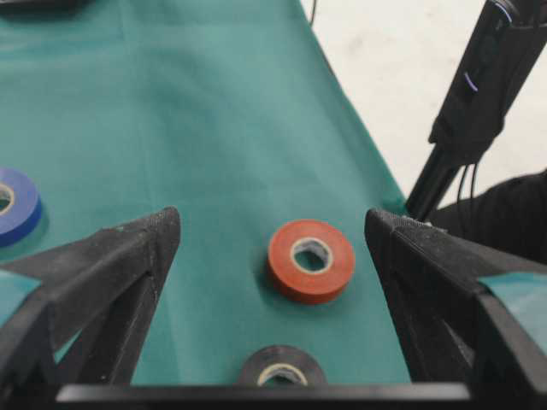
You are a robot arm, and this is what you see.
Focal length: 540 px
Question: Report the longest visible dimension of the black tape roll. (in metres)
Answer: about 0.056 m

Question: I'm curious how wide the black tape roll is. (in metres)
Answer: about 0.023 m

Question: What distance separates the blue tape at pixel <20, 218> from the camera? (in metres)
Answer: about 0.454 m

